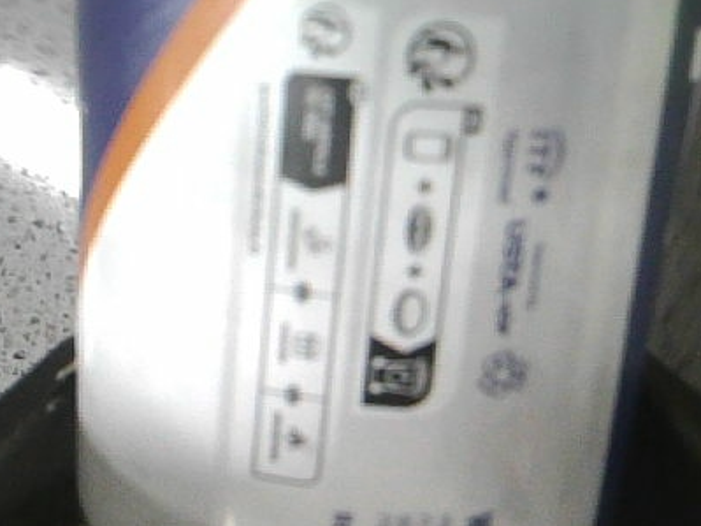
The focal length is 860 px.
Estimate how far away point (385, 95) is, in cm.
6.6
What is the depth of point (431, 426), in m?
0.069
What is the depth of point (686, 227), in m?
0.197
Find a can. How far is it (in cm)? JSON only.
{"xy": [394, 9], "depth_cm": 6.5}
